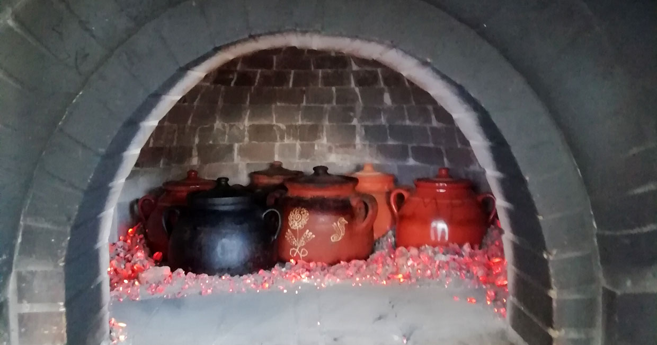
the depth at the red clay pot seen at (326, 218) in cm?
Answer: 179
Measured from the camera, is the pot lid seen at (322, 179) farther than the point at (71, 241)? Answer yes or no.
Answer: Yes
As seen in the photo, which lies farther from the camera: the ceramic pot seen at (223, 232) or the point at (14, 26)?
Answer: ceramic pot seen at (223, 232)
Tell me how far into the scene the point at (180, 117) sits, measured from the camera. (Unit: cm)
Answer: 203
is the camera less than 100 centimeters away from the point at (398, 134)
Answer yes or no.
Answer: No
